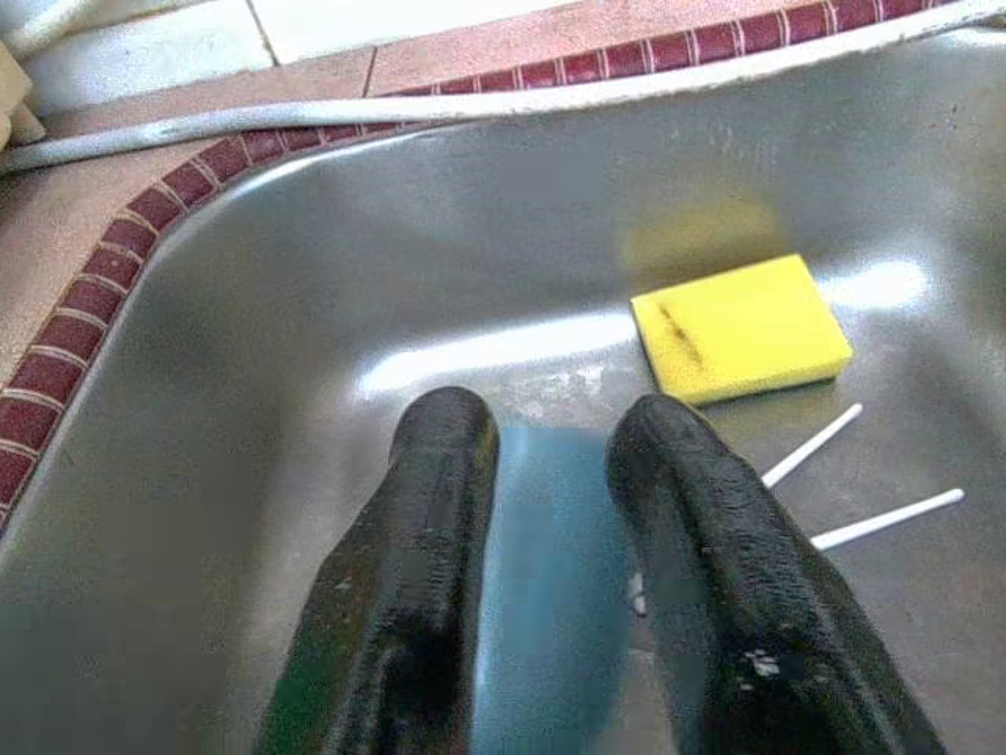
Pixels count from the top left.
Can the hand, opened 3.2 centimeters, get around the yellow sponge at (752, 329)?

no

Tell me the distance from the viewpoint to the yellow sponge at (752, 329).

Roughly 0.326 meters from the viewpoint.

